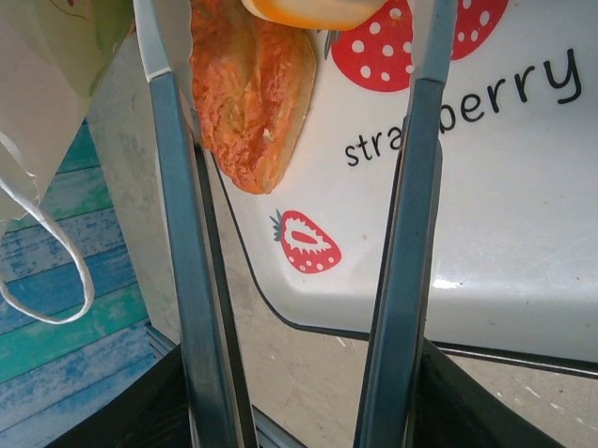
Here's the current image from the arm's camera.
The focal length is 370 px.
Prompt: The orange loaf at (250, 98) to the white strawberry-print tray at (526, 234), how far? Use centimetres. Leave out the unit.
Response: 15.5

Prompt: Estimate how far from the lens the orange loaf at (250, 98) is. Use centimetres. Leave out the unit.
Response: 21.0

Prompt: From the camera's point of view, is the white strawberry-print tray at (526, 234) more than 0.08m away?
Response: Yes.

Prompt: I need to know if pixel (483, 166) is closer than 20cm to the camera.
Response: Yes.

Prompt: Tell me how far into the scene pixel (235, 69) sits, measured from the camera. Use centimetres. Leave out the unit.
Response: 19.1

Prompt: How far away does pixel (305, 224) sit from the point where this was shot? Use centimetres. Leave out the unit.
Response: 24.7

